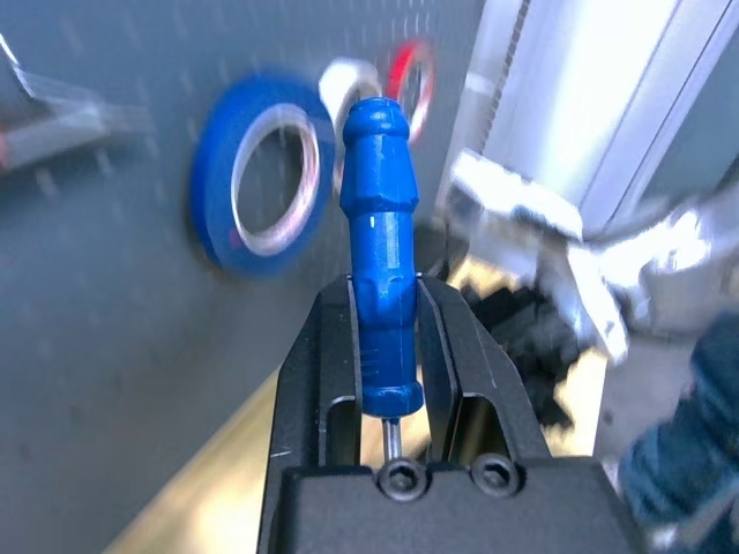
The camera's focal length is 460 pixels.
The photo places the blue screwdriver at x=383, y=254 at a depth of thirteen centimetres.
The spot at pixel x=377, y=314 has a depth from the camera of thirteen centimetres.
